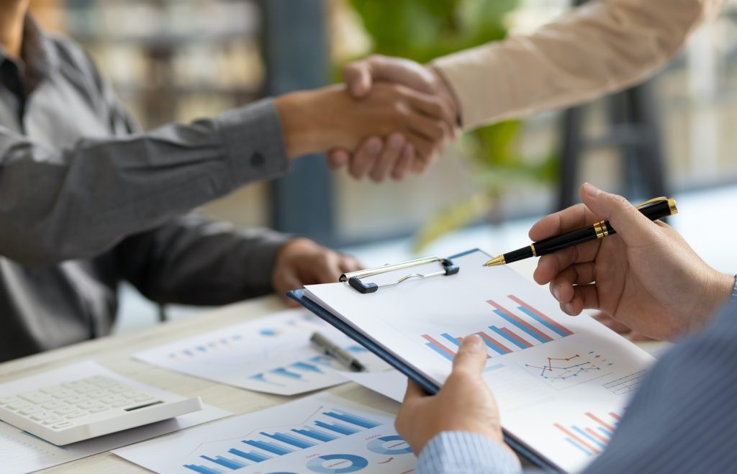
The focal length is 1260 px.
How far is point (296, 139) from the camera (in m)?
1.406
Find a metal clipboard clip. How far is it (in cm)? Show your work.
Position in the image: (387, 269)
Edges: (340, 280), (458, 265)
Apparent size = √((458 − 340)² + (280 − 265)²) = 119 px
Actual size ≈ 9.9 cm
Depth = focal length × actual size / apparent size = 1260 × 9.9 / 119 = 104.8 cm
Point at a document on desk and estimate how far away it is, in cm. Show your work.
Position in the image: (262, 355)
Edges: (133, 355), (383, 362)
Apparent size = √((383 − 133)² + (362 − 355)²) = 250 px
Actual size ≈ 24.0 cm
Depth = focal length × actual size / apparent size = 1260 × 24.0 / 250 = 121.0 cm
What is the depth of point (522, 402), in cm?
94.4
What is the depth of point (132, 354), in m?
1.236
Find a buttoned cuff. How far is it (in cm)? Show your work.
Position in the image: (253, 142)
Edges: (247, 105), (260, 180)
Apparent size = √((260 − 247)² + (180 − 105)²) = 76 px
Actual size ≈ 8.1 cm
Depth = focal length × actual size / apparent size = 1260 × 8.1 / 76 = 134.3 cm
